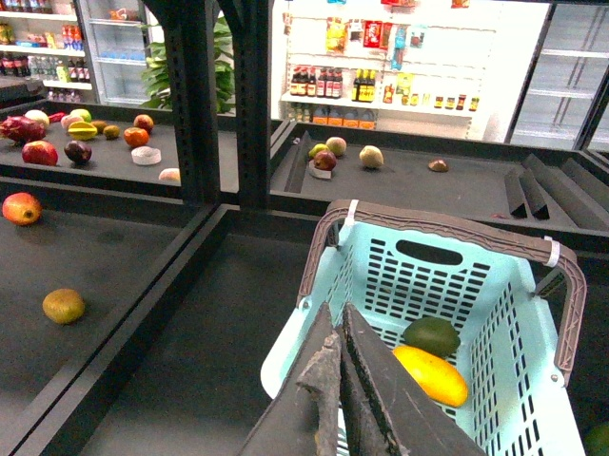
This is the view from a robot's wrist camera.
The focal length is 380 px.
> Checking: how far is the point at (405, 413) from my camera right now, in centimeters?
6.5 centimeters
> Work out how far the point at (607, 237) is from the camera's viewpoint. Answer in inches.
36.0 inches
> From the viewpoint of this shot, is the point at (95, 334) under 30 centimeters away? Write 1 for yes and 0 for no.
0
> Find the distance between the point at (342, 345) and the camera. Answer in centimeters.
9.0 centimeters
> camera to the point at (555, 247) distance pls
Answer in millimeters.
387 millimeters
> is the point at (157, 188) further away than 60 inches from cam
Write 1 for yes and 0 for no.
0
